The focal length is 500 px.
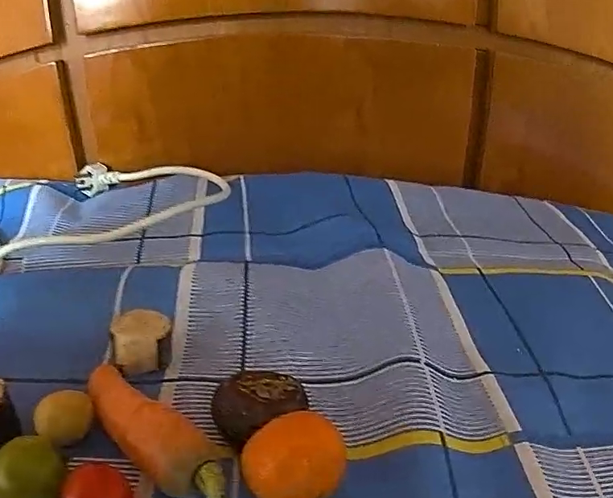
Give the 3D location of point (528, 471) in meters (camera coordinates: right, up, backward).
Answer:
(0.103, -0.092, -0.189)

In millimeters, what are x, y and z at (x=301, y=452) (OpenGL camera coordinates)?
(-1, -72, -166)

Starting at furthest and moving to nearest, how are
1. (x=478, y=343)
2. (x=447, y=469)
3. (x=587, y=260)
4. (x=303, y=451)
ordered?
(x=587, y=260) → (x=478, y=343) → (x=447, y=469) → (x=303, y=451)

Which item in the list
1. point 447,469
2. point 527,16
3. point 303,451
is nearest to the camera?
point 303,451

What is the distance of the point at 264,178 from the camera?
0.453m

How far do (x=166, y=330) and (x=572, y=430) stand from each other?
216 millimetres

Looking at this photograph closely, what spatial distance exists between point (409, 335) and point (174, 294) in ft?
0.460

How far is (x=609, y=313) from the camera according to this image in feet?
1.022

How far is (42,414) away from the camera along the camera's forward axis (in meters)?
0.191

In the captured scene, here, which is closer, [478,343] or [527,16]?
[478,343]

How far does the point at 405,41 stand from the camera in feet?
1.443

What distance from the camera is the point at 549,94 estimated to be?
464mm

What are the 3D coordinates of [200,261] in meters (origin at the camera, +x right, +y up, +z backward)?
(-0.071, -0.008, -0.330)

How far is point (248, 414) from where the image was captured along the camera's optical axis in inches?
7.79

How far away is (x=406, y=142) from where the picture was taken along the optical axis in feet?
1.590

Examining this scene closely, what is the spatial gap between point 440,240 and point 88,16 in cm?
36.8

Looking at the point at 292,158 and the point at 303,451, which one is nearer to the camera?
the point at 303,451

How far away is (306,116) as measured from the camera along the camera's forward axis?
46.6 centimetres

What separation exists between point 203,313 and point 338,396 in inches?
3.85

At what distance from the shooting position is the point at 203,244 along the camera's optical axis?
0.362 metres

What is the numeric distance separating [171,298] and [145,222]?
11.3 centimetres

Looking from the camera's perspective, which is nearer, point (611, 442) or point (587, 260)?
point (611, 442)

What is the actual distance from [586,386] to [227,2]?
408mm
